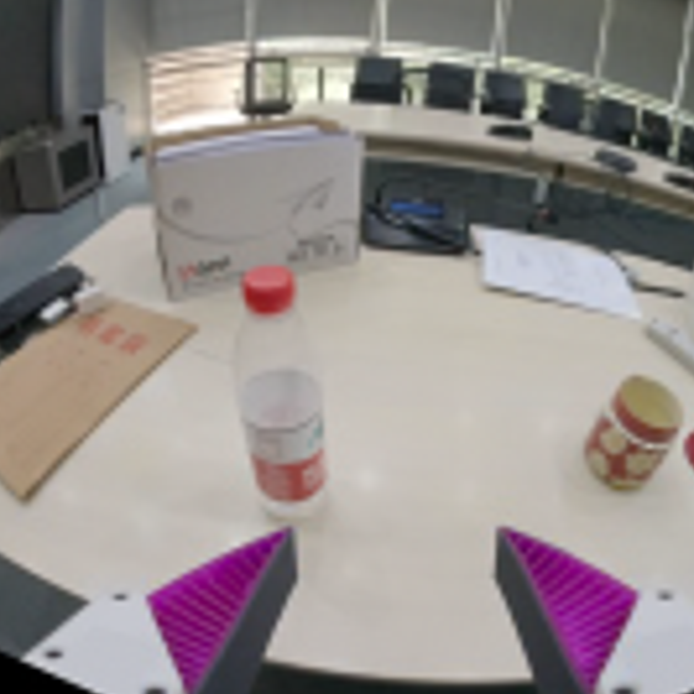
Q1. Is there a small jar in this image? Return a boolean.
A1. true

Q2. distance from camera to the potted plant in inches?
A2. I can't answer that: there isn't a potted plant in the photo.

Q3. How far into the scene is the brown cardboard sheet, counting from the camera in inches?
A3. That's 19.7 inches.

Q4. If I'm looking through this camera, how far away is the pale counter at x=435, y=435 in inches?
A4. 18.3 inches.

